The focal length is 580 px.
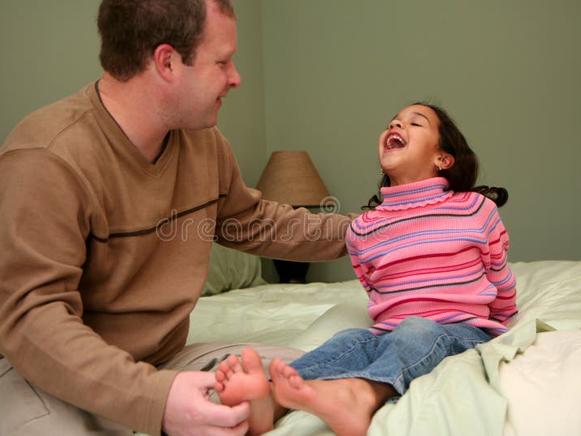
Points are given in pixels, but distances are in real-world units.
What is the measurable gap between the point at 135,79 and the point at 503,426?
847 millimetres

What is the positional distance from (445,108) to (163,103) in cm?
231

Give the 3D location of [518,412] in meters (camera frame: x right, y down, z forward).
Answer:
(0.31, 0.27, 0.79)

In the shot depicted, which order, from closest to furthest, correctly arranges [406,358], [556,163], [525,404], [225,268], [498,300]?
[525,404]
[406,358]
[498,300]
[225,268]
[556,163]

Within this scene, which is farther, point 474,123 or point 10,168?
point 474,123

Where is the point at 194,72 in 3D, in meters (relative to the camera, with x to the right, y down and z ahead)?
(-0.18, -0.28, 1.09)

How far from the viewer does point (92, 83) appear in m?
1.14

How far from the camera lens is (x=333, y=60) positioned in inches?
135

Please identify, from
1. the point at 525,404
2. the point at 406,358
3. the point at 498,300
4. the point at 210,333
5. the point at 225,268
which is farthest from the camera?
the point at 225,268

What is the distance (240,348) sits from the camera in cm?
120

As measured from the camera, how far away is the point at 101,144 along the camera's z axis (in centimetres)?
104

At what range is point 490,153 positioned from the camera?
3.04 meters

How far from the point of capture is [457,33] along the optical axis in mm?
3055

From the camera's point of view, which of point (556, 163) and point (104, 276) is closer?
point (104, 276)

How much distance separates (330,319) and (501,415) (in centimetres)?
69

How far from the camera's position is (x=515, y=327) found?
1.06m

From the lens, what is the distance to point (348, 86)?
338 cm

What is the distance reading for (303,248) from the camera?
1493 millimetres

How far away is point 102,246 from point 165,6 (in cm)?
45

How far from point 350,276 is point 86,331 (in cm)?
271

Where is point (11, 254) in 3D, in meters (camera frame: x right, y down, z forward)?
(-0.42, 0.05, 0.86)

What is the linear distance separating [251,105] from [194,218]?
2.34 m

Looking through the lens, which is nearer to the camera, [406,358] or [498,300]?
[406,358]
